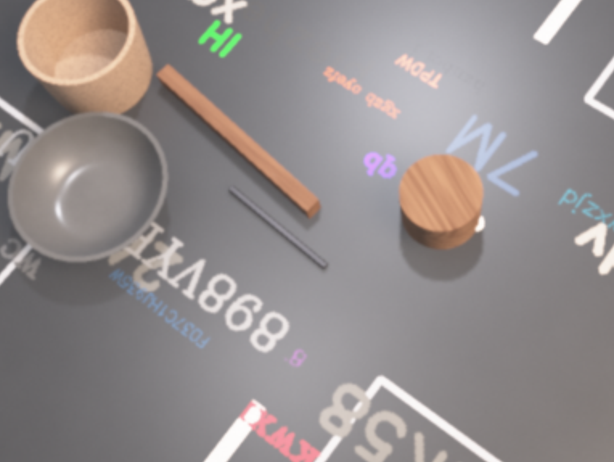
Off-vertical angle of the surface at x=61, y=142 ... 33 deg
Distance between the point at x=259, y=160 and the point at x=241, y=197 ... 25 mm
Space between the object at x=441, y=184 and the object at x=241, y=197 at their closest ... 50 mm
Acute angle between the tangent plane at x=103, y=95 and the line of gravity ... 4 deg
